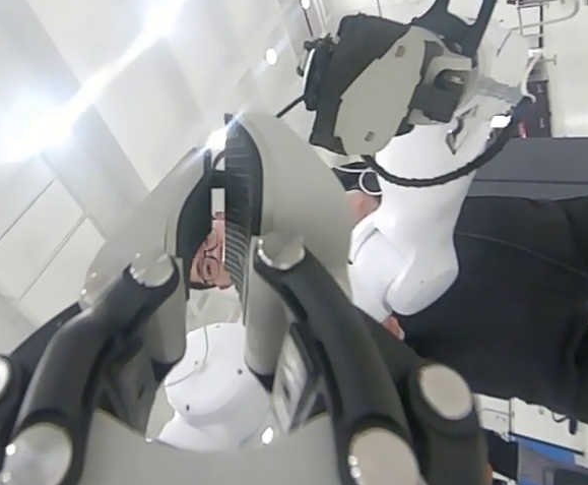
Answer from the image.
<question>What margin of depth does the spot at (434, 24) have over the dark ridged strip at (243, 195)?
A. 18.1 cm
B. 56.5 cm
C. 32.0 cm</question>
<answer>A</answer>
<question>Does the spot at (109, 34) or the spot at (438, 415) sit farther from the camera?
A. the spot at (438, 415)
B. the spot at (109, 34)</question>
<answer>B</answer>
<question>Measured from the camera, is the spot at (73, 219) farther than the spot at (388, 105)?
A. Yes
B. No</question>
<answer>A</answer>
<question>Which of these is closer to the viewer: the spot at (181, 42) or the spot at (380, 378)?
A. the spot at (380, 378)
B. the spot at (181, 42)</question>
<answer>A</answer>
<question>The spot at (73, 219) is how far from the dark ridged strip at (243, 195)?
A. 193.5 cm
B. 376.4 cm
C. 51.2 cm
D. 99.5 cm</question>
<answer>B</answer>
